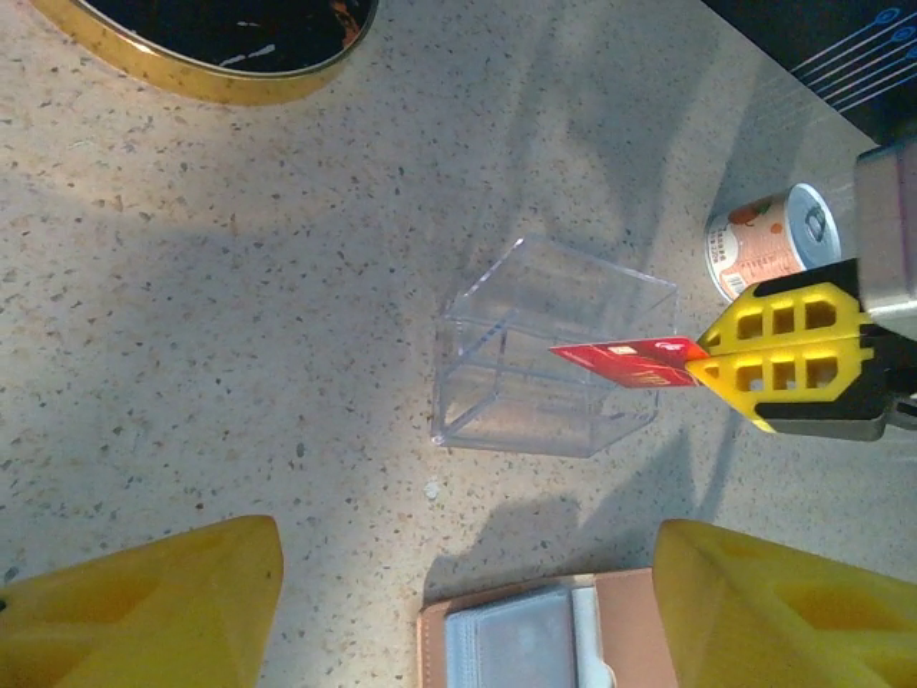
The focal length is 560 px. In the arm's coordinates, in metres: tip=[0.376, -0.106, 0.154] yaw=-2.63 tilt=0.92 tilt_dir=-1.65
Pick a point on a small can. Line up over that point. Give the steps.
Small can: at (760, 244)
Going straight down, the gripper lands at: (242, 512)
Error right in the picture ~ 0.319 m
Error up in the picture ~ 0.173 m
Picture right, in the arm's axes = (cos(yaw), sin(yaw)) = (cos(-2.63), sin(-2.63)) = (-0.872, -0.490)
Picture up, in the arm's axes = (-sin(yaw), cos(yaw)) = (0.490, -0.872)
Move = error right * picture right + error up * picture up = 0.319 * (-0.872, -0.490) + 0.173 * (0.490, -0.872) = (-0.193, -0.307) m
Target = tip + move = (0.376, -0.106) + (-0.193, -0.307) = (0.183, -0.413) m
Distance to move = sqrt((-0.193)**2 + (-0.307)**2) = 0.363 m
Lined up before the move (within 0.02 m)? 0.363 >= 0.02, so no
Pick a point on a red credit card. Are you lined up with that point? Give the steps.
Red credit card: at (628, 359)
Going straight down, the gripper lands at: (242, 512)
Error right in the picture ~ 0.117 m
Error up in the picture ~ 0.057 m
Picture right, in the arm's axes = (cos(yaw), sin(yaw)) = (cos(-2.63), sin(-2.63)) = (-0.872, -0.490)
Picture up, in the arm's axes = (-sin(yaw), cos(yaw)) = (0.490, -0.872)
Move = error right * picture right + error up * picture up = 0.117 * (-0.872, -0.490) + 0.057 * (0.490, -0.872) = (-0.074, -0.107) m
Target = tip + move = (0.376, -0.106) + (-0.074, -0.107) = (0.302, -0.213) m
Distance to move = sqrt((-0.074)**2 + (-0.107)**2) = 0.130 m
Lined up (within 0.02 m)? 0.130 >= 0.02, so no
